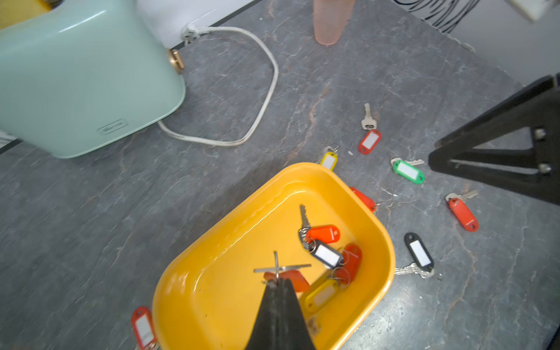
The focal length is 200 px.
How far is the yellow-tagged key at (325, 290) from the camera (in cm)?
25.0
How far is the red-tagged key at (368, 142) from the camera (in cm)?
35.0
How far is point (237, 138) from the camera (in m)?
0.334
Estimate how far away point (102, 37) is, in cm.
22.0
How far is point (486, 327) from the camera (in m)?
0.242
